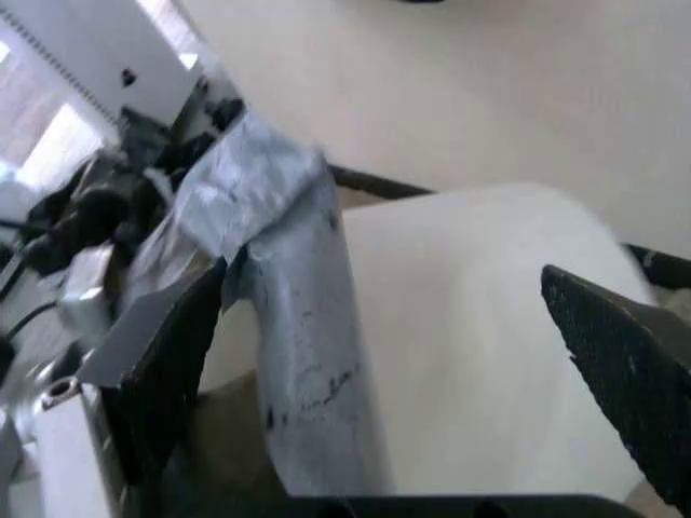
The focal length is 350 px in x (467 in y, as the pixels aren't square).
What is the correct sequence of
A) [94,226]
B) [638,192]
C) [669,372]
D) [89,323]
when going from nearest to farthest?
1. [669,372]
2. [89,323]
3. [638,192]
4. [94,226]

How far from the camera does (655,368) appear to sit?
0.07 m

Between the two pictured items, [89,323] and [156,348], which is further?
[89,323]

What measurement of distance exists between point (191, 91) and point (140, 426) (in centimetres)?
143.0

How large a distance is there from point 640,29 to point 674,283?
0.31 m

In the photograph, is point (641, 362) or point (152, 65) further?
point (152, 65)

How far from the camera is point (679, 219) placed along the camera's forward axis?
39.6 centimetres

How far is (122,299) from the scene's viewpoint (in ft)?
0.86

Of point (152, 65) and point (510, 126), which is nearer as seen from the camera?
point (510, 126)

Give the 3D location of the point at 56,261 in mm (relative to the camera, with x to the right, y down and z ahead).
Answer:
(-864, 2, 1053)

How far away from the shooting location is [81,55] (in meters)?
1.07

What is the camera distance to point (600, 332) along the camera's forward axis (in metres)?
0.09

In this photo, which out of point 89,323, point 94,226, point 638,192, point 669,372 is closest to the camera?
point 669,372

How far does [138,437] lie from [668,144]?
46.9cm

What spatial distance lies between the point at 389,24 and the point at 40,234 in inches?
45.99

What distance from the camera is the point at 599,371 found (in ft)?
0.31

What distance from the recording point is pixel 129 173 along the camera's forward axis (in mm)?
891

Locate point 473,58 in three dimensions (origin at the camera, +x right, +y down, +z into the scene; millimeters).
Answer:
(154, -176, 404)

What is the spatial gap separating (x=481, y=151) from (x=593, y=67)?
183 mm

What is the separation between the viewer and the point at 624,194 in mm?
415

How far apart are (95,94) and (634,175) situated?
4.525 feet

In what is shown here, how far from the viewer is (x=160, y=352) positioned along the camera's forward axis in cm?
8.0

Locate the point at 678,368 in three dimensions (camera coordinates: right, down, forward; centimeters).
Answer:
(6.8, 1.6, 7.0)
